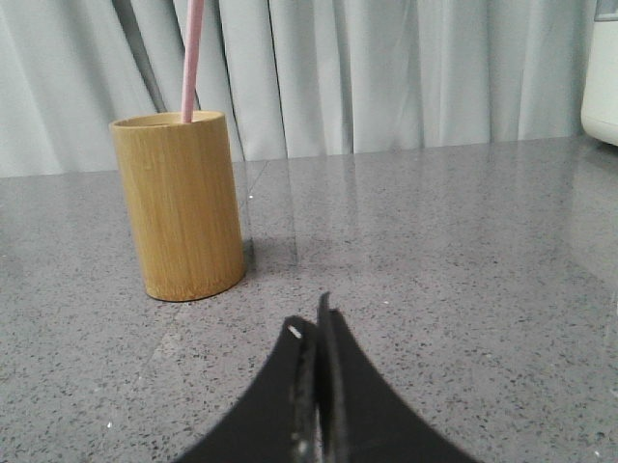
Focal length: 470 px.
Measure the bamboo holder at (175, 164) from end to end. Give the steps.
True size ≈ 14.9 cm
Edge pixels: (166, 113), (196, 298)
Apparent size = √((196 - 166)² + (298 - 113)²) = 187 px
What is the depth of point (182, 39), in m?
0.73
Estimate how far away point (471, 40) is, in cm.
68.2
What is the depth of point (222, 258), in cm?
35.7
